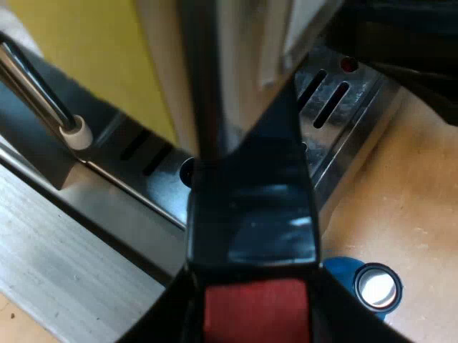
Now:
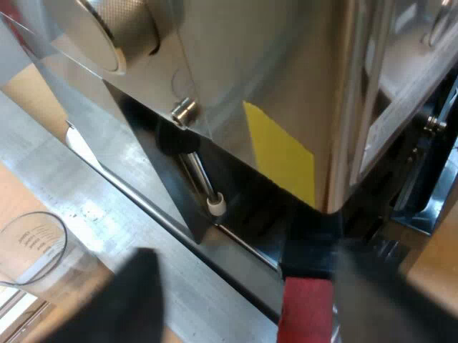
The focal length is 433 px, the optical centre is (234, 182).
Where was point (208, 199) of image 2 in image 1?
[60, 127]
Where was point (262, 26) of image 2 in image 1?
out of view
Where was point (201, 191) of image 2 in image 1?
[46, 115]
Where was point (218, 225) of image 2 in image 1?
[87, 162]
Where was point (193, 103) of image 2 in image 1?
out of view
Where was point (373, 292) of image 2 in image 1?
on the gripper
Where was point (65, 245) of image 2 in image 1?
out of view
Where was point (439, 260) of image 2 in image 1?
[365, 191]
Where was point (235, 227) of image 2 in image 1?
[112, 164]
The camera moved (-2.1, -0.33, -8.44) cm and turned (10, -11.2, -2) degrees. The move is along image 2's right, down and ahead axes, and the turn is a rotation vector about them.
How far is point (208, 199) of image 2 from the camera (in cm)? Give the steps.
Match in image 1: (60, 127)
Lens distortion: small
With the camera's turn undone = (60, 127) rotated by (-10, 11.2, 2) degrees = (154, 200)
Disparity in x = 154 - 208 = -54 px
Pixels from centre = 154 - 234 = -80 px
Depth = (focal length * move right - pixels from centre * move ahead) / disparity = (433 * (-2.1) - (-80) * (-8.44)) / (-54) = (-909.3 - 675.2) / (-54) = -1584.5 / (-54) = 29.3 cm
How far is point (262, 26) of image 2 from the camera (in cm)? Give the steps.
Match in image 1: out of view, so can't triangulate
Estimated depth ~ 9.6 cm
